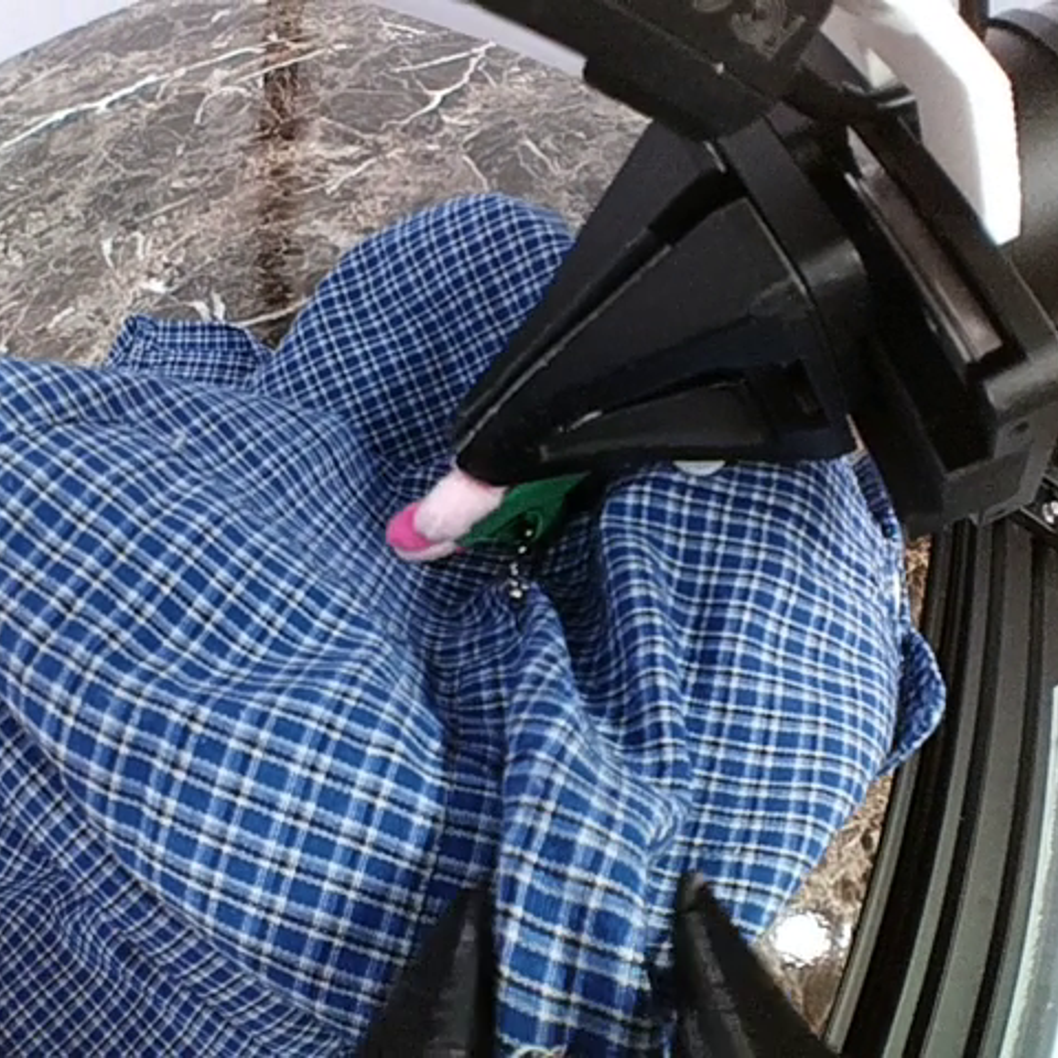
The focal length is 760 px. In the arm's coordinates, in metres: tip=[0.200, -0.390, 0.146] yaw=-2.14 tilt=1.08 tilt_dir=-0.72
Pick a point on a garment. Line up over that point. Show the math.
Garment: pixel (206, 748)
Spot straight below the gripper: (568, 926)
Gap right in the image ~ -0.052 m
Gap up in the image ~ 0.022 m
Image right, in the arm's axes = (cos(yaw), sin(yaw)) = (cos(-2.14), sin(-2.14)) = (-0.539, -0.842)
Image up, in the arm's axes = (-sin(yaw), cos(yaw)) = (0.842, -0.539)
Move = gap right * image right + gap up * image up = -0.052 * (-0.539, -0.842) + 0.022 * (0.842, -0.539) = (0.047, 0.032) m
Goal = tip + move = (0.200, -0.390) + (0.047, 0.032) = (0.247, -0.358) m
Length of the move = sqrt(0.047**2 + 0.032**2) = 0.057 m
Lined up to begin with (within 0.02 m)? 0.057 >= 0.02, so no
